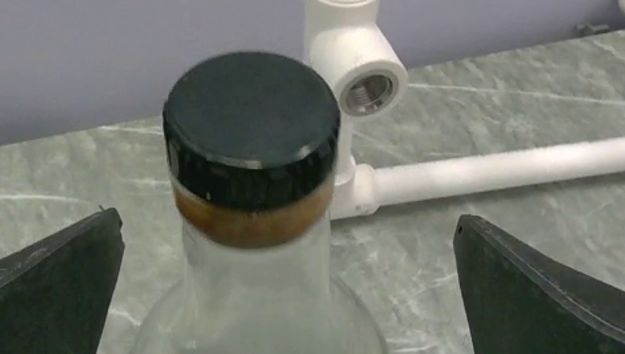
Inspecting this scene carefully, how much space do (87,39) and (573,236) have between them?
1.177 feet

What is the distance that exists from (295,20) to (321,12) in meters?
0.194

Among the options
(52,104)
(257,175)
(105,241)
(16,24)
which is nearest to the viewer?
(257,175)

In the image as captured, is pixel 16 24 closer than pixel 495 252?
No

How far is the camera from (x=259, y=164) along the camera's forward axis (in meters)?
0.084

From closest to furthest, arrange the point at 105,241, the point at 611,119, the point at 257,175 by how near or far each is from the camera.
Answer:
the point at 257,175
the point at 105,241
the point at 611,119

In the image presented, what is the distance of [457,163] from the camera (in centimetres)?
39.3

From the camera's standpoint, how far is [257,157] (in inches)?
3.31

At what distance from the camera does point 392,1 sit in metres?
0.461

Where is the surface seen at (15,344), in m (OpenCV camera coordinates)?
(-0.051, 0.029, 0.099)

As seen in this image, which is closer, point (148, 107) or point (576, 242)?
point (576, 242)

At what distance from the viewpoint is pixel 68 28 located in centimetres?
38.2

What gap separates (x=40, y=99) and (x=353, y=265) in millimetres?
257

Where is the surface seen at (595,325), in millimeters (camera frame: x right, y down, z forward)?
(39, 20, 80)

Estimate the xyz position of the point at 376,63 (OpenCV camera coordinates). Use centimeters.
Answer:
(2.7, -4.8, 24.4)

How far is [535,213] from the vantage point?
404 millimetres

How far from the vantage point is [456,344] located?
1.112ft

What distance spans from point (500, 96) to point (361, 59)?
27.4 centimetres

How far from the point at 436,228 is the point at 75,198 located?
24.3 centimetres

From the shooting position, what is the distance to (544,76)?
1.647 feet

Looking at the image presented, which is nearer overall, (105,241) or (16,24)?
(105,241)

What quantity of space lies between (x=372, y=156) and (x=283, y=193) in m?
0.344

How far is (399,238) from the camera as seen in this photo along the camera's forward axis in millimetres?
382
